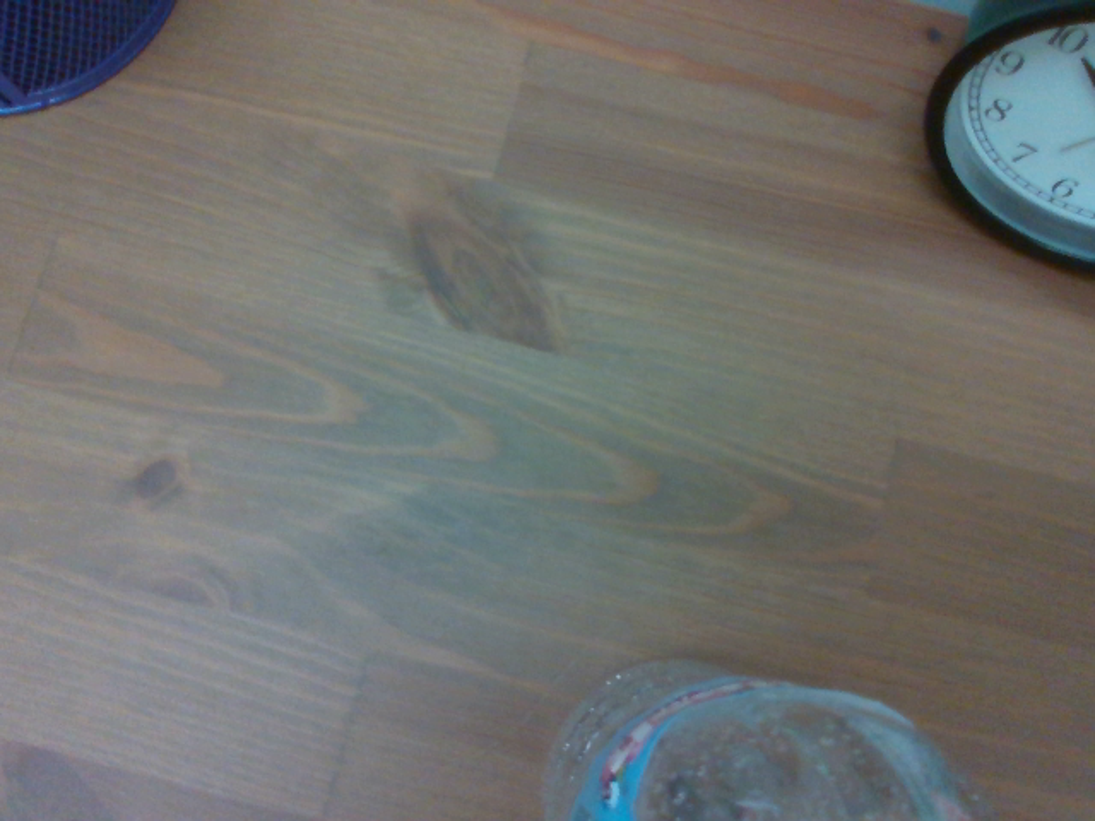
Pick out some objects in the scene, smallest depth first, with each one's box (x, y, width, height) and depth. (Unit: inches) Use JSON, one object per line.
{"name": "round black clock", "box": [924, 0, 171, 270], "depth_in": 10.7}
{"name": "blue mesh basket", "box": [0, 0, 175, 115], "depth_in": 11.3}

